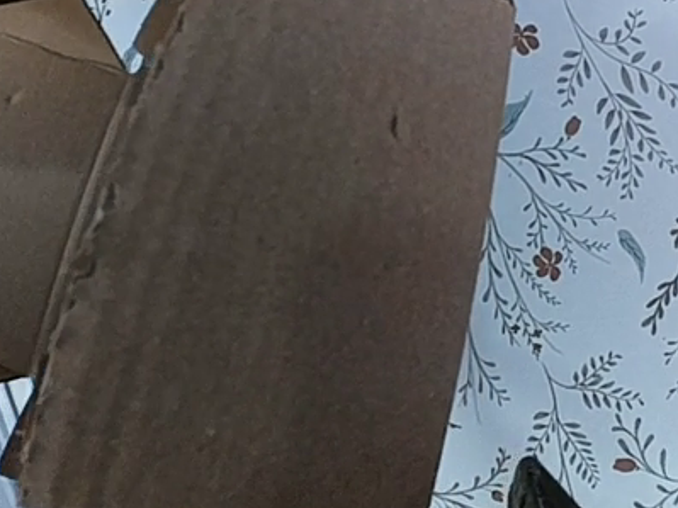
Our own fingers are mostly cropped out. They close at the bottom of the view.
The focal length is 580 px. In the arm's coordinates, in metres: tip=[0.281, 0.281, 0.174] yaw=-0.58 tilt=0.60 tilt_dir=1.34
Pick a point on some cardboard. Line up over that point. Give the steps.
Cardboard: at (245, 388)
Spot straight below the gripper: (377, 489)
Error right in the picture ≈ -0.010 m
Error up in the picture ≈ 0.024 m
Picture right, in the arm's axes = (cos(yaw), sin(yaw)) = (cos(-0.58), sin(-0.58)) = (0.836, -0.548)
Picture up, in the arm's axes = (-sin(yaw), cos(yaw)) = (0.548, 0.836)
Move = error right × picture right + error up × picture up = -0.010 × (0.836, -0.548) + 0.024 × (0.548, 0.836) = (0.005, 0.026) m
New position = tip + move = (0.281, 0.281) + (0.005, 0.026) = (0.286, 0.307) m
Distance to move = √(0.005² + 0.026²) = 0.026 m
Lined up before the move (within 0.02 m)? 0.026 ≥ 0.02, so no
